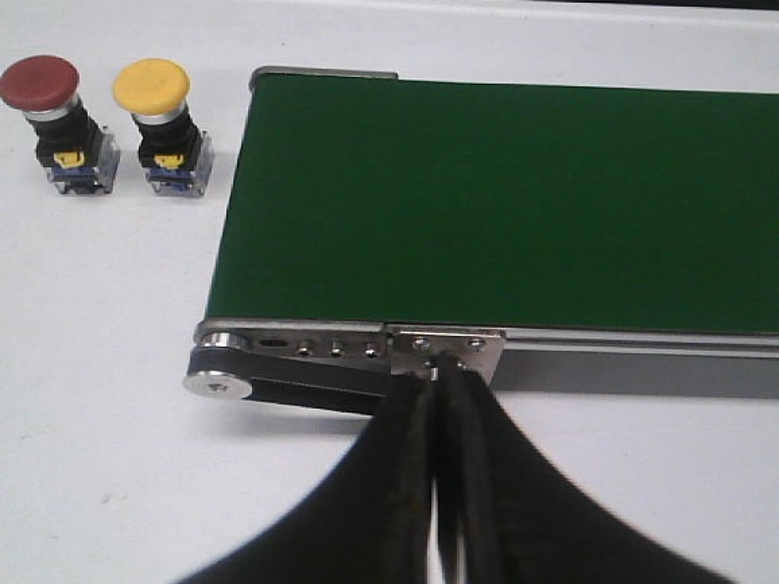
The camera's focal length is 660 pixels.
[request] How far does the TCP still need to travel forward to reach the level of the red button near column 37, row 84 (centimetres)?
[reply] 25.6 cm.
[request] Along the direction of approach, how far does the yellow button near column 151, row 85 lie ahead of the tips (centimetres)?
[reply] 26.0 cm.
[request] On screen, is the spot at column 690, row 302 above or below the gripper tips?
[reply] Above.
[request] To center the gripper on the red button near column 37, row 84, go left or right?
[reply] Left.
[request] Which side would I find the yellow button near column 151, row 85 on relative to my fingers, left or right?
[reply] Left.
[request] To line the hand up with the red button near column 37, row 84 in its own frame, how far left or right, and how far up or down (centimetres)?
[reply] Left 19.6 cm, then up 3.9 cm.
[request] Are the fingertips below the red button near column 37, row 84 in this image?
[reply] Yes.
